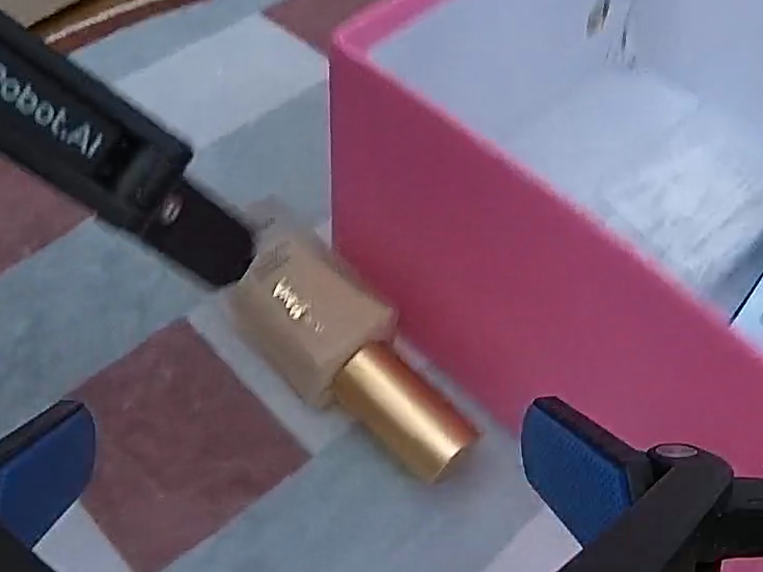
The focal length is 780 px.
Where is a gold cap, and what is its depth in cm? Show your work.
Location: (405, 417)
Opposite edges: (348, 360), (457, 464)
Size in the image = sqrt((457 - 348)^2 + (464 - 360)^2) = 151 px
Actual size: about 4.7 cm
Depth = focal length * actual size / size in the image = 780 * 4.7 / 151 = 24.3 cm
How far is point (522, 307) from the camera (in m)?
0.202
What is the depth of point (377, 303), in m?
0.246
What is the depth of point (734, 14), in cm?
29.7
